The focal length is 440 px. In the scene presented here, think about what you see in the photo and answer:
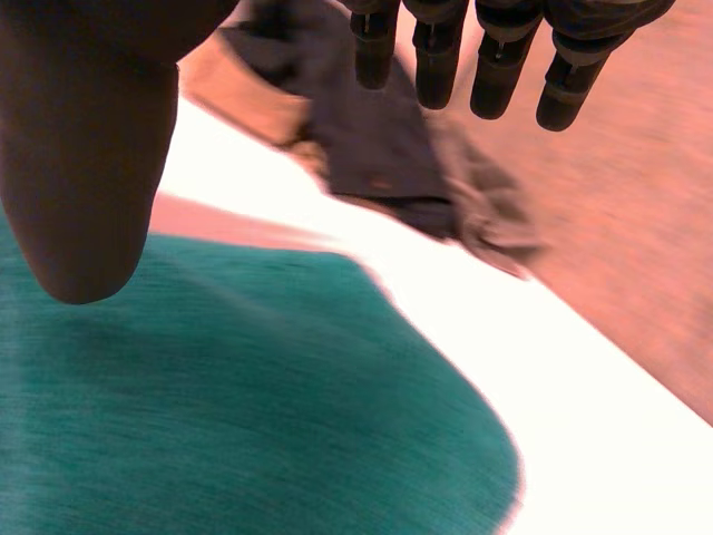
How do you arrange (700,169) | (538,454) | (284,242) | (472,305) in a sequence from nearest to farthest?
1. (538,454)
2. (284,242)
3. (472,305)
4. (700,169)

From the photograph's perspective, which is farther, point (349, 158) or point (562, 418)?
point (349, 158)

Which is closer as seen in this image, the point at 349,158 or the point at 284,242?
the point at 284,242

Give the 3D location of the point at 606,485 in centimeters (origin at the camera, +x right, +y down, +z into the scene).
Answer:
(17.7, 15.4, 30.2)

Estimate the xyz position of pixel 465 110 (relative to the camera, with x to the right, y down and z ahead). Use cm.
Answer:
(22.8, -30.9, 88.6)

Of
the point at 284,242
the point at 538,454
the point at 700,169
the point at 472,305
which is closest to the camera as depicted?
the point at 538,454

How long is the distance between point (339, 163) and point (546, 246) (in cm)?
40.5

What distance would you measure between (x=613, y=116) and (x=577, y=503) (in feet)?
1.99

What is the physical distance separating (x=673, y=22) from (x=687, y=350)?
1.512 ft

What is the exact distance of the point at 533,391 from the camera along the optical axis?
36.3 cm

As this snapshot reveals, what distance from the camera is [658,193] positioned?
2.007ft

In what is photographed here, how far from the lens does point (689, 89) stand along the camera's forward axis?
599mm

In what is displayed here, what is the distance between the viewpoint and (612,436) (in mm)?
368

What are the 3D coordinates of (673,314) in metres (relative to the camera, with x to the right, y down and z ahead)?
(0.431, 0.069, 0.584)

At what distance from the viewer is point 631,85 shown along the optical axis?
2.147 feet

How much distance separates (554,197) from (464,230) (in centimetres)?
22.1

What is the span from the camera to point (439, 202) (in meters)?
0.56

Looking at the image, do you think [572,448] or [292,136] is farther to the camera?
[292,136]

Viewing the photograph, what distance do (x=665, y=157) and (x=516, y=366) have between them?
441 mm

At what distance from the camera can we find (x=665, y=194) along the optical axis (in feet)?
1.99

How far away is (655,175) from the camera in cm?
61.8

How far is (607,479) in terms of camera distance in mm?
309

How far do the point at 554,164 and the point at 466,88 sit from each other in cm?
26.1
